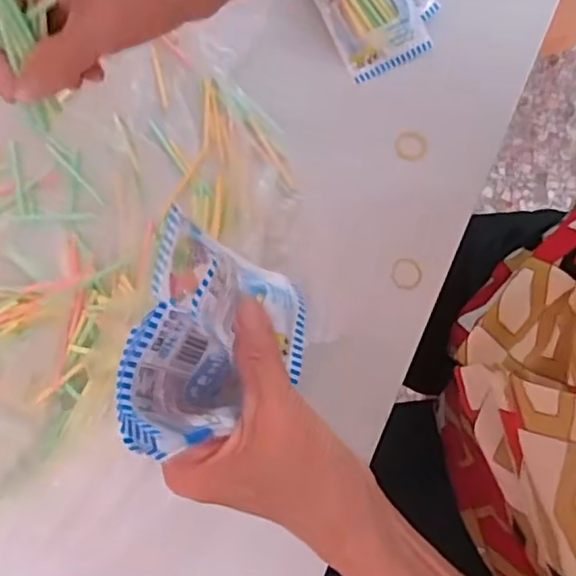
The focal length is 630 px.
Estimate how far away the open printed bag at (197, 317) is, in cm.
28.4
